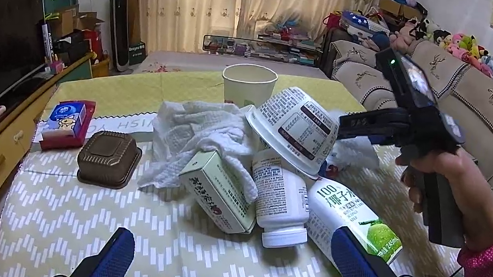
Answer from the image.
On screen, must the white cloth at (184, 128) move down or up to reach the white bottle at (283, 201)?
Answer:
Down
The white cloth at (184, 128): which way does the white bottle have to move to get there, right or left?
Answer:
Left
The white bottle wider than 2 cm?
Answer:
Yes
